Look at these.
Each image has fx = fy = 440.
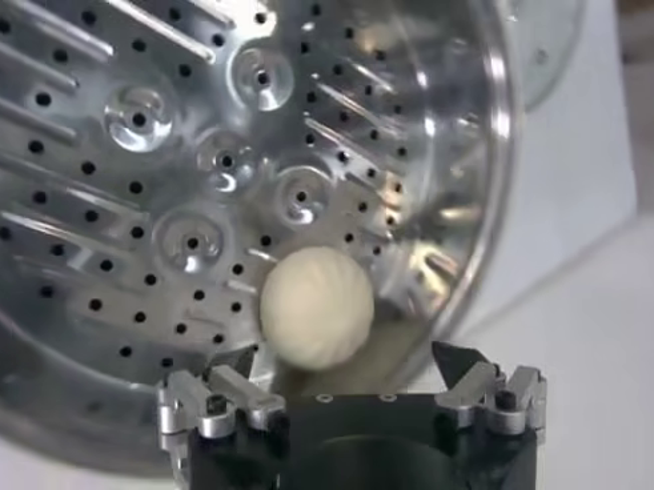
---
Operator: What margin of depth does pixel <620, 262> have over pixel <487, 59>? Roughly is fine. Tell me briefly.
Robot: Around 34 centimeters, I think.
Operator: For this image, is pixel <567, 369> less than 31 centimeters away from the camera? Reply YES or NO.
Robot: NO
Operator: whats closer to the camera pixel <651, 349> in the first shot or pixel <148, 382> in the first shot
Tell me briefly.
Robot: I'd say pixel <148, 382> in the first shot.
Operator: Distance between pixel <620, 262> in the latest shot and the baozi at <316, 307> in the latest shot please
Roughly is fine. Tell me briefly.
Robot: Around 51 centimeters.
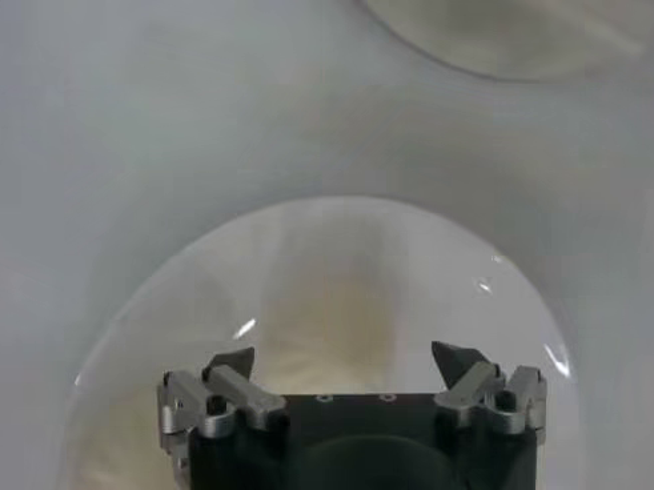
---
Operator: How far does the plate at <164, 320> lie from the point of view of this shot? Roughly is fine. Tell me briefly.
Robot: It's 24 centimeters away.
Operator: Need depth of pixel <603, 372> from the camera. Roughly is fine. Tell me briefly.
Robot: It's roughly 31 centimeters from the lens.
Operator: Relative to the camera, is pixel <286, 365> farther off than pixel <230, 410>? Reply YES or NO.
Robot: YES
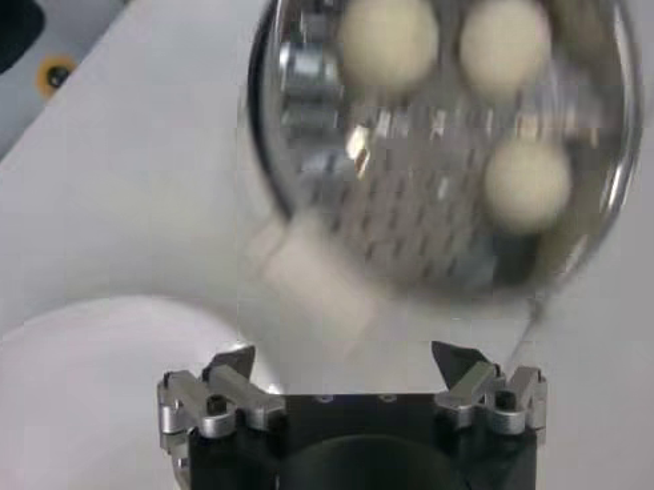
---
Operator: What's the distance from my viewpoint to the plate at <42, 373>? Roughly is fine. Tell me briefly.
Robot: The camera is 39 centimeters from the plate at <42, 373>.
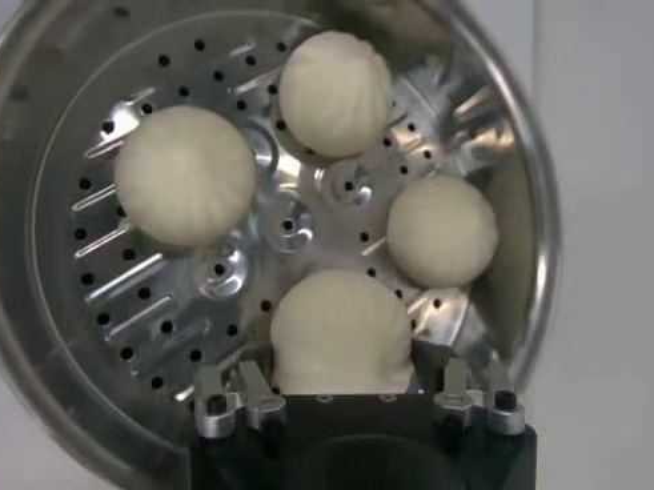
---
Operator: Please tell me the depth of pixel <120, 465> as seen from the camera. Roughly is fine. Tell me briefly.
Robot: Its depth is about 19 centimeters.
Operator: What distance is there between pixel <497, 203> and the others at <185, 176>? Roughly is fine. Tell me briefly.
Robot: roughly 19 centimeters
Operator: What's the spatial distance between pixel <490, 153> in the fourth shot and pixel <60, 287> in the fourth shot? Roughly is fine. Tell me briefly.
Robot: Looks like 27 centimeters.
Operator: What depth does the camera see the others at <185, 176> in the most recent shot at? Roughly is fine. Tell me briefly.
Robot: Roughly 22 centimeters from the viewpoint.
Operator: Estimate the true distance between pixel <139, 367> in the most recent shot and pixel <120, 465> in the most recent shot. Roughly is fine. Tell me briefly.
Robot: They're about 6 centimeters apart.
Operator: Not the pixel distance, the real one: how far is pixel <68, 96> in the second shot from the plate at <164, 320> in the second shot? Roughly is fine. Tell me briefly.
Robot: Roughly 13 centimeters in a straight line.
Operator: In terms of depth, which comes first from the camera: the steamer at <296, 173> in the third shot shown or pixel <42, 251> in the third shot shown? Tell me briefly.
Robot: The steamer at <296, 173> in the third shot shown is nearer the lens.
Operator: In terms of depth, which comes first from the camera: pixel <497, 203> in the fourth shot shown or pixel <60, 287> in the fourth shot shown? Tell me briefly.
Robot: Should be pixel <60, 287> in the fourth shot shown.
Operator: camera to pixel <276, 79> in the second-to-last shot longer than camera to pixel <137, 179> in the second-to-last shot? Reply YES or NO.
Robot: NO
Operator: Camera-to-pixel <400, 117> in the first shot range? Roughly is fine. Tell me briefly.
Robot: 29 centimeters or so.
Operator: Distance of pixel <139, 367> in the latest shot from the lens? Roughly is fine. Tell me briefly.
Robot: Roughly 24 centimeters.
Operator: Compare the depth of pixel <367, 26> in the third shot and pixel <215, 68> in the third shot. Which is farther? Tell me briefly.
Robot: Pixel <215, 68> in the third shot lies farther out.
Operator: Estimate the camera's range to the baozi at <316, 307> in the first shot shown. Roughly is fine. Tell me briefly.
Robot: It's 26 centimeters away.
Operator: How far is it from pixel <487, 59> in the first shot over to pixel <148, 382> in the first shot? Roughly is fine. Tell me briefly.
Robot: Looks like 27 centimeters.
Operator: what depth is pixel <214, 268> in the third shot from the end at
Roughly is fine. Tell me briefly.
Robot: The camera is 24 centimeters from pixel <214, 268> in the third shot from the end.
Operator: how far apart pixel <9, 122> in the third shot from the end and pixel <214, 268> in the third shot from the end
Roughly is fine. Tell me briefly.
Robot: Close to 13 centimeters.
